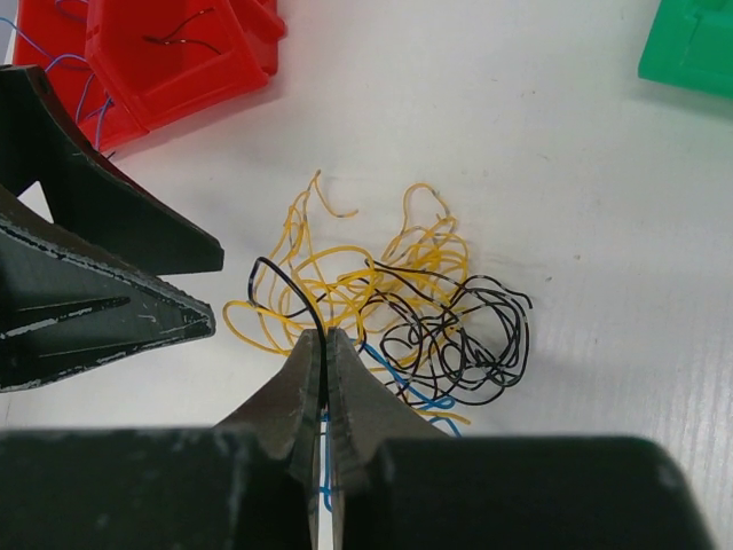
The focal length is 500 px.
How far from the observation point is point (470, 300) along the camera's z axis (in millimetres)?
269

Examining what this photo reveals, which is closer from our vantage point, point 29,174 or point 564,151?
point 29,174

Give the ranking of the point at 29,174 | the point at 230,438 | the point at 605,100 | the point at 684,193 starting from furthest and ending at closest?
the point at 605,100 > the point at 684,193 > the point at 29,174 > the point at 230,438

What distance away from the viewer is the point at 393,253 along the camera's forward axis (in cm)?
29.4

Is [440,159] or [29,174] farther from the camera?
[440,159]

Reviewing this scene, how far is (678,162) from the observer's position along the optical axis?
237 mm

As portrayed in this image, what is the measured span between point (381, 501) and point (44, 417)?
1.667 ft

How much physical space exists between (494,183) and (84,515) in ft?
0.881

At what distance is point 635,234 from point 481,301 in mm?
77

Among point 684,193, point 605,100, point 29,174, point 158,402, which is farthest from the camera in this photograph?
point 158,402

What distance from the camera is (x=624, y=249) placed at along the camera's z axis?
0.241 metres

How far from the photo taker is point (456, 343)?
0.268 m

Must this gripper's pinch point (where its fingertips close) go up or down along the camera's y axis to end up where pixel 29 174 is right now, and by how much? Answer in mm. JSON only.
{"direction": "up", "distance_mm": 63}

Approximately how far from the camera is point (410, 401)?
274 mm

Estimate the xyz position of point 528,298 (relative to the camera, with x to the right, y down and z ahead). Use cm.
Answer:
(8.1, 1.2, 25.6)

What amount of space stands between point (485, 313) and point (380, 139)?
0.127m

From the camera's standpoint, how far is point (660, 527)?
3.0 cm

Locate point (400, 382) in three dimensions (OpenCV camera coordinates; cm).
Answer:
(1.8, 6.0, 27.8)

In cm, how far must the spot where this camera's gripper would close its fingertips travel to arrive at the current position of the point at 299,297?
17.2

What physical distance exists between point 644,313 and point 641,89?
109 millimetres

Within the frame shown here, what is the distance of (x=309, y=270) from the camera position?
0.319 metres

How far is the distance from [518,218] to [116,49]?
311 mm

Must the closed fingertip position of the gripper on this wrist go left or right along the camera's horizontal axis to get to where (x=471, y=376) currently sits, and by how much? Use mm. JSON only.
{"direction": "right", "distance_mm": 67}

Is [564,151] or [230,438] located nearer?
[230,438]

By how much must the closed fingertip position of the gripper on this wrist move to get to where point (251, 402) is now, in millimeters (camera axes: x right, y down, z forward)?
(-8, 4, -60)

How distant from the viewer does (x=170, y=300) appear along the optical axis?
0.181m

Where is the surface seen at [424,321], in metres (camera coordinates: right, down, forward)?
(0.032, 0.026, 0.278)
